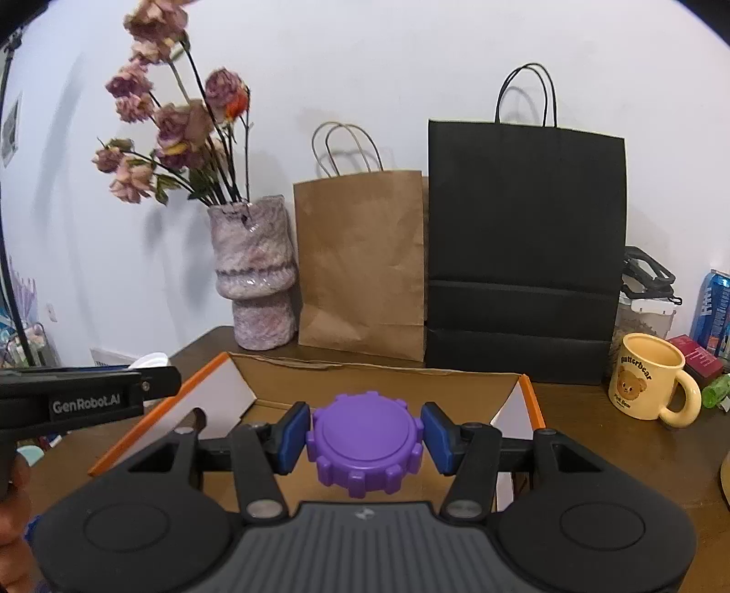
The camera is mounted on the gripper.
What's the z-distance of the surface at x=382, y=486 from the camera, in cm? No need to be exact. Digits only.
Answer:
11
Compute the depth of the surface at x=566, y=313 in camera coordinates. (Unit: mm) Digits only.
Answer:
367
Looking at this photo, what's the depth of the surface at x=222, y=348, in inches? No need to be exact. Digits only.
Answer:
22
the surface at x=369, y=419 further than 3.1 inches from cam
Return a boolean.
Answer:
True
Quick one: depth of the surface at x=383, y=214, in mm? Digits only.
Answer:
443
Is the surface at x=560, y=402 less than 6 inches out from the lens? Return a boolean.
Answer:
False
